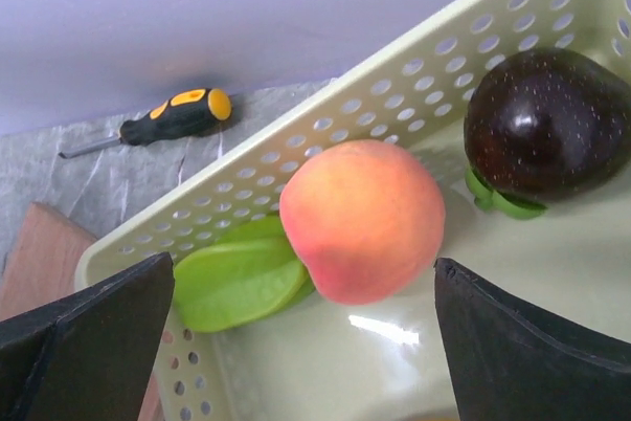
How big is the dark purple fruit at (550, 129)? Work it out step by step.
Real size ≈ 6.2 cm
Opposite edges: (477, 87), (620, 169)
Apparent size = √((620 − 477)² + (169 − 87)²) = 165 px
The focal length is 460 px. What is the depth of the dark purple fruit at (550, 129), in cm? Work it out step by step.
Distance from the camera = focal length × real size / apparent size = 460 × 6.2 / 165 = 17.3 cm
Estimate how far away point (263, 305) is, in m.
0.238
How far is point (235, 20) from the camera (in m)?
0.245
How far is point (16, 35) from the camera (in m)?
0.275
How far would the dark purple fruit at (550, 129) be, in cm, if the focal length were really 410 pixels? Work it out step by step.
Distance from the camera = focal length × real size / apparent size = 410 × 6.2 / 165 = 15.4 cm
